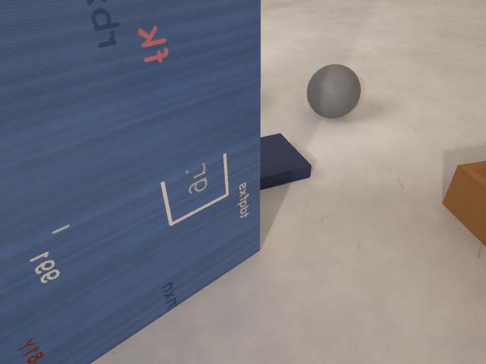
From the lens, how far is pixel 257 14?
113 millimetres

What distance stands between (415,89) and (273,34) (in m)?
0.245

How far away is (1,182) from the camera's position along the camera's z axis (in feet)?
0.284

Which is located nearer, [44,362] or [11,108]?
[11,108]

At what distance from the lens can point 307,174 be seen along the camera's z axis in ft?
0.752

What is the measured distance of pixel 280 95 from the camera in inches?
13.31

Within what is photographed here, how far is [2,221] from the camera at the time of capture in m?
0.091

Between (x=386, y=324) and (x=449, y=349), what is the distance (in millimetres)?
24

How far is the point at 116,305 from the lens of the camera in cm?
13.2

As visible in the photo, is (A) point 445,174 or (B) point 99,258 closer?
(B) point 99,258

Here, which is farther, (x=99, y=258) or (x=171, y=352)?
(x=171, y=352)

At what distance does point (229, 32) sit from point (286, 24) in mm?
497

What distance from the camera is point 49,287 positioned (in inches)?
4.31

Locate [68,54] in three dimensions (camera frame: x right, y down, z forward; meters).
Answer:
(-0.041, -0.030, 0.083)

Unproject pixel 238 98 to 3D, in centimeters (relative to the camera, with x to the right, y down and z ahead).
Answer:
(-0.2, -2.9, 12.4)

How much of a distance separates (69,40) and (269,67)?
0.341 m

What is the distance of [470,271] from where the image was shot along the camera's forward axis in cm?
16.9
